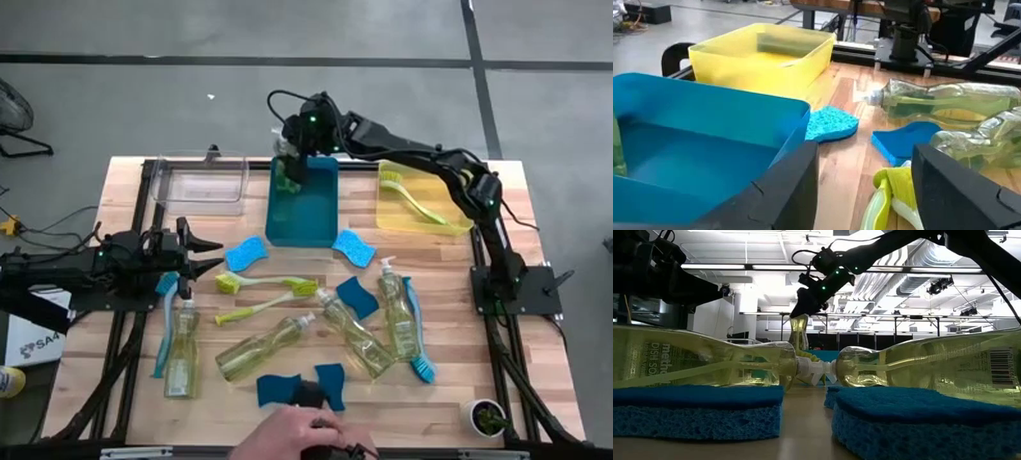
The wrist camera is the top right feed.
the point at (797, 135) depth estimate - 35.9 cm
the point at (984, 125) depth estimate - 39.4 cm
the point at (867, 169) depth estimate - 40.0 cm
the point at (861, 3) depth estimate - 167.2 cm
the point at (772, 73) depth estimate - 51.9 cm
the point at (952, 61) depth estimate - 75.8 cm
